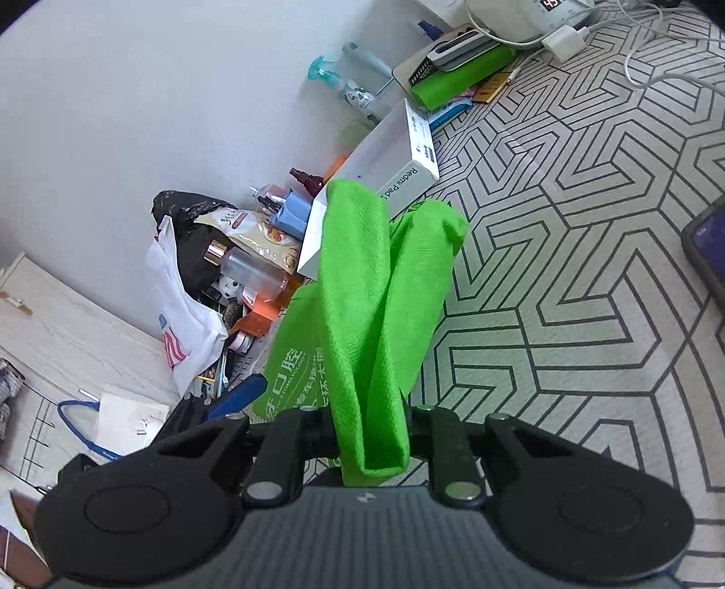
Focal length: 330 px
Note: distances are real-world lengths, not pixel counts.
Input: distance from the spot at <460, 469> to the spot at <581, 361>? Reply in plain English.
Output: A string stretched from the spot at <460, 469> to the spot at <581, 361> would measure 12.6 cm.
Input: distance from the spot at <554, 280> to the spot at <461, 259>? Reply in plain English.
Output: A string stretched from the spot at <554, 280> to the spot at <461, 259> would measure 9.8 cm.
Input: distance from the spot at <435, 450> to the spot at <462, 41>? Reply in plain English.
Output: A string stretched from the spot at <435, 450> to the spot at <462, 41> would measure 49.4 cm.
Input: is the spot at <462, 41> further away than 20 cm from cam
Output: yes
Input: How far from the camera would you say the spot at <435, 450> is? Reply in plain English.
Output: The camera's distance to the spot at <435, 450> comes out to 7.1 cm.
